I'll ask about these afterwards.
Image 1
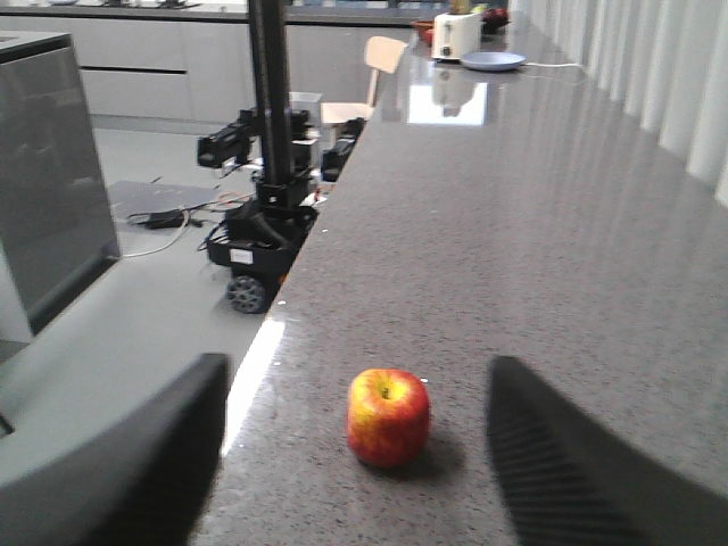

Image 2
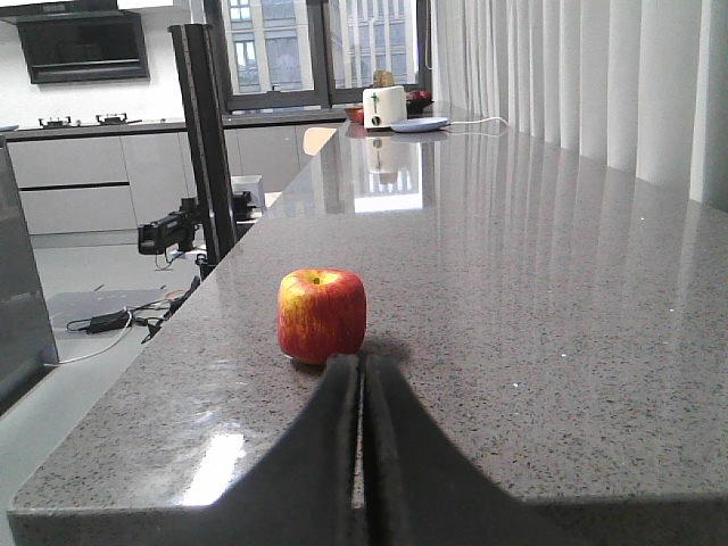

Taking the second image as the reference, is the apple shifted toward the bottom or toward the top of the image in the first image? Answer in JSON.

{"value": "toward the bottom"}

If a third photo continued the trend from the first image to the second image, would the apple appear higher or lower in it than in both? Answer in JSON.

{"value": "higher"}

